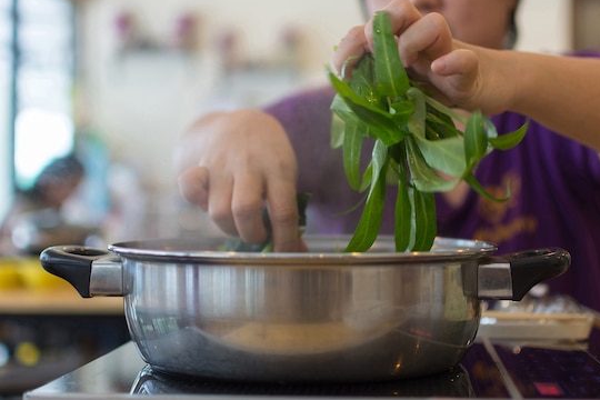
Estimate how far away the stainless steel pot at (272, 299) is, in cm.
55.3
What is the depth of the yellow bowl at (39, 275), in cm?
245.9
